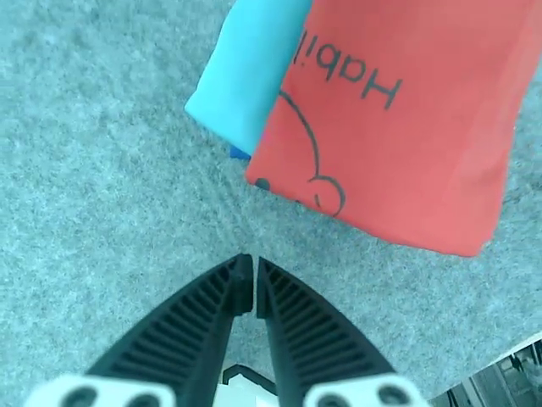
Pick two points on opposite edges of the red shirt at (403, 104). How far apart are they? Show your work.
Real size ≈ 12.9 cm
Edge pixels: (285, 74), (512, 133)
Apparent size = √((512 − 285)² + (133 − 74)²) = 235 px
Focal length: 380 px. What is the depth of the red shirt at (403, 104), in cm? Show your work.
Distance from the camera = focal length × real size / apparent size = 380 × 12.9 / 235 = 20.9 cm
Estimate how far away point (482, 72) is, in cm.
19.1
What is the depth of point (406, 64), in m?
0.197
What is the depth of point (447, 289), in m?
0.273
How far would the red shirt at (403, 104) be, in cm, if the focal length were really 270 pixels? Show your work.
Distance from the camera = focal length × real size / apparent size = 270 × 12.9 / 235 = 14.8 cm
